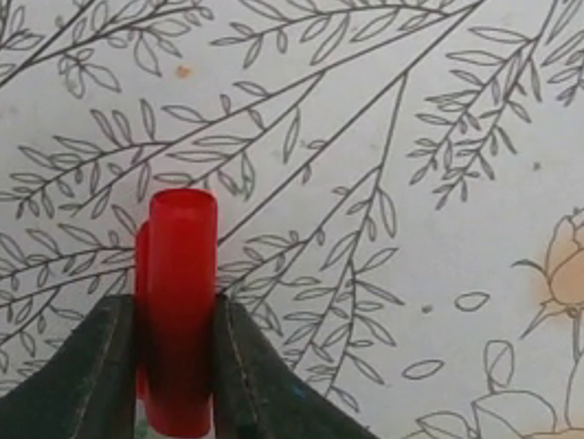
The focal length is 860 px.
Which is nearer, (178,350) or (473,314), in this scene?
(178,350)

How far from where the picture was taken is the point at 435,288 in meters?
0.16

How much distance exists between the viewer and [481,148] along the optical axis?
0.15 metres

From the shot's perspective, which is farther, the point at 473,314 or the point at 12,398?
the point at 473,314

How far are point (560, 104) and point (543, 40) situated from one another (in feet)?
0.04

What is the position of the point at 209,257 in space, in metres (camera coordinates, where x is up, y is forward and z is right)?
(-0.006, 0.135, -0.013)

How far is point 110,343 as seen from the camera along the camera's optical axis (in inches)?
4.67

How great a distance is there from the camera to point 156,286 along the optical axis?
0.438 ft

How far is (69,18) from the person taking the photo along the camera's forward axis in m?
0.13

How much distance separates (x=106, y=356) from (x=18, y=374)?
1.72 inches

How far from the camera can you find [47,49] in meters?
0.13

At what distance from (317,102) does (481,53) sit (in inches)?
1.13

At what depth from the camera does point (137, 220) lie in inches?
5.68

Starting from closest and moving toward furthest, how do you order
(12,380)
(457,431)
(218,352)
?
(218,352), (12,380), (457,431)

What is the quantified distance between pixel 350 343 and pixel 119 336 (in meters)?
0.05

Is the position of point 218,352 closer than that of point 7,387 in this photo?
Yes

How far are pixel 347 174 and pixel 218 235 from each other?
0.02 meters

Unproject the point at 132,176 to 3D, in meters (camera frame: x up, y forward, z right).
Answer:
(0.007, 0.142, -0.027)

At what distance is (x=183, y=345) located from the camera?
137 millimetres

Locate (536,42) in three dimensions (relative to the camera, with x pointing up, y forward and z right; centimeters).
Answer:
(2.9, 14.9, 4.0)

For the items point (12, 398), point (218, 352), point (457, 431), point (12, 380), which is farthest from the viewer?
point (457, 431)

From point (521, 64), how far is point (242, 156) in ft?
0.16

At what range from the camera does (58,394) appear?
0.10 metres
